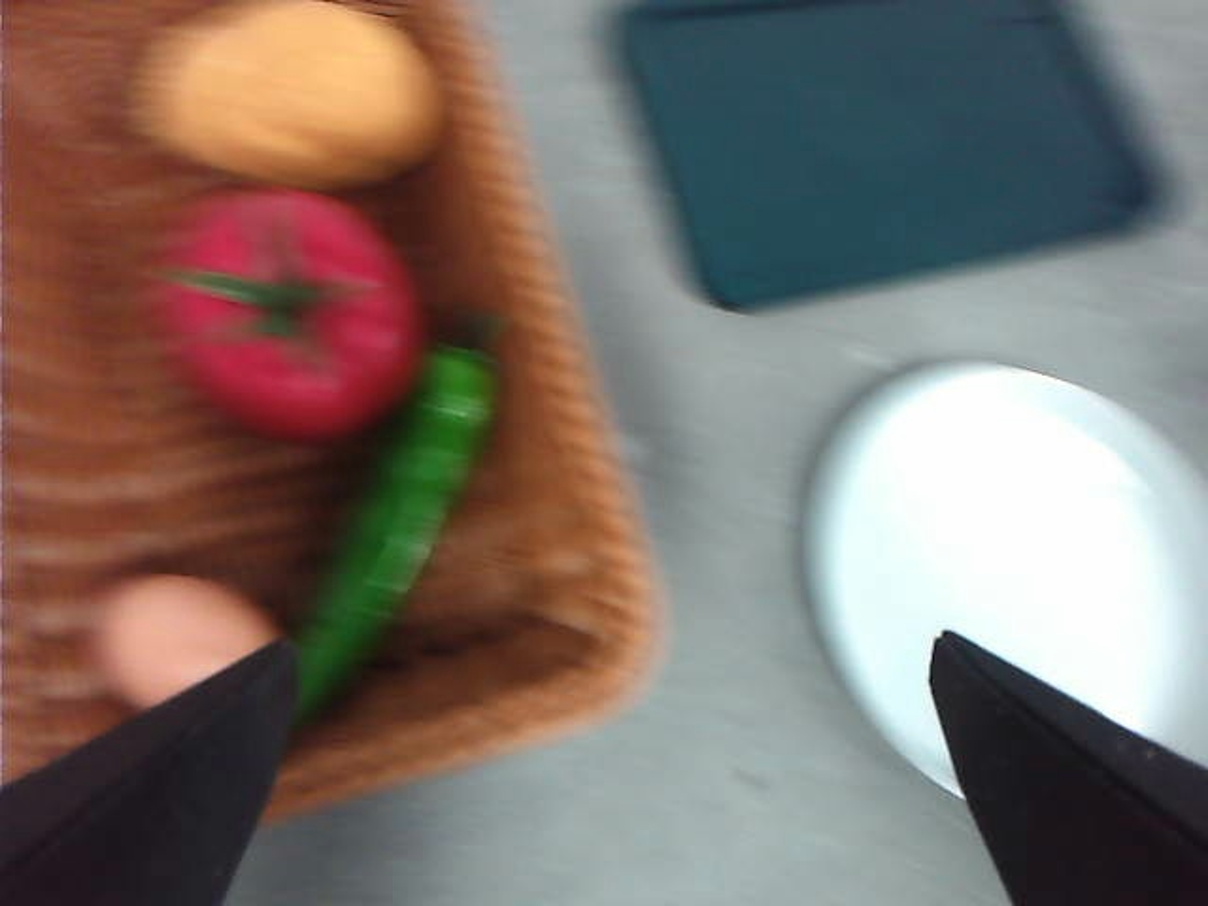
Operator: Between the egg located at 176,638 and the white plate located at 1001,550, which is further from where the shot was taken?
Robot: the white plate
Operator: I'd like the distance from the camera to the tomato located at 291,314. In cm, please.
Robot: 27.4 cm
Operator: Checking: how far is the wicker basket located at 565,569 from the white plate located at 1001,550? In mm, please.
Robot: 197 mm
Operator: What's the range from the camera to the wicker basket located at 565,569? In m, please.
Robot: 0.302 m
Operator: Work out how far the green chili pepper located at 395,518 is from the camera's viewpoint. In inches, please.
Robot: 11.7 in
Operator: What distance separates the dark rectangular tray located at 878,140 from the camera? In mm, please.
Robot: 425 mm
